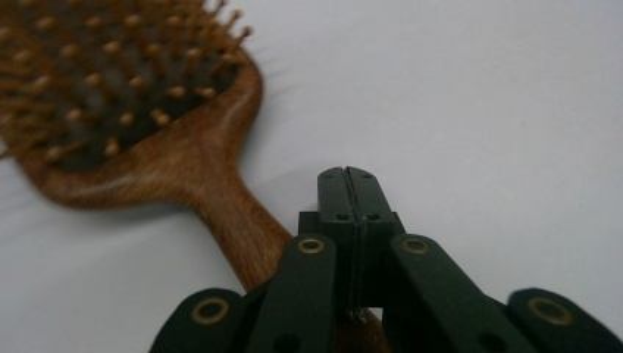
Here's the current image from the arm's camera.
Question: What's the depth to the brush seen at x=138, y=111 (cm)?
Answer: Roughly 8.7 cm.

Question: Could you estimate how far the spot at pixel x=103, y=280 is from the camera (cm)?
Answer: Around 9.8 cm.

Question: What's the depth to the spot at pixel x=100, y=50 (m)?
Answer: I'd say 0.084 m.

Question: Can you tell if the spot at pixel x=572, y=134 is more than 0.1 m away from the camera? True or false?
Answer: True.

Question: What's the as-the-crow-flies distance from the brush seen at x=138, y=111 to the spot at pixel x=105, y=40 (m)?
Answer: They're about 0.020 m apart.

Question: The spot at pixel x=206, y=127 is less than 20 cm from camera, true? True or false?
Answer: True.

